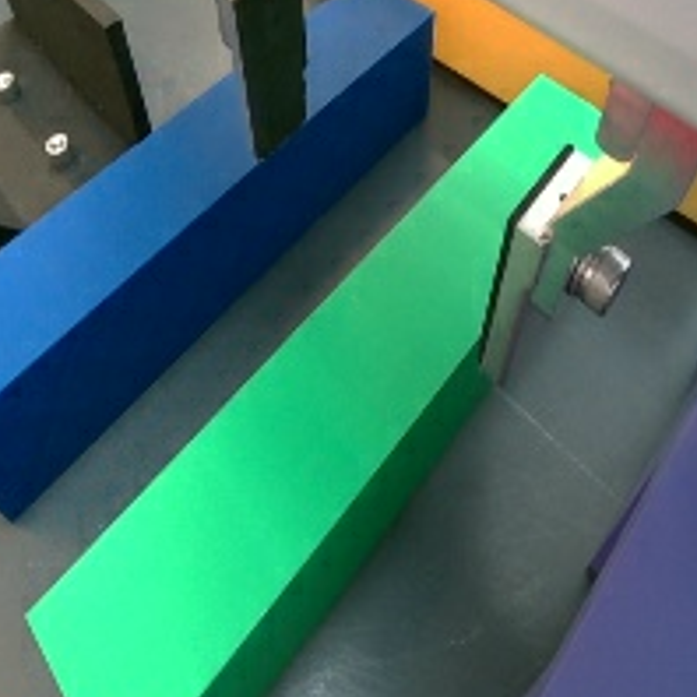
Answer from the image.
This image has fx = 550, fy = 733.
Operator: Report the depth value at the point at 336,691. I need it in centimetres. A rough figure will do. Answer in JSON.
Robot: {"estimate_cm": 14}
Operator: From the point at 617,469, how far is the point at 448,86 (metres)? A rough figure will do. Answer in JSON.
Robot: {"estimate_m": 0.15}
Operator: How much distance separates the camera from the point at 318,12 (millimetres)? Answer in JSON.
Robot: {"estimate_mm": 217}
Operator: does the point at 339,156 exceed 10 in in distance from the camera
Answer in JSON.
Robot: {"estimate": false}
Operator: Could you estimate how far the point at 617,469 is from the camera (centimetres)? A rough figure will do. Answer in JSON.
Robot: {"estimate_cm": 17}
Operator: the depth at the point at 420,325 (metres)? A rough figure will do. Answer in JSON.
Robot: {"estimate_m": 0.15}
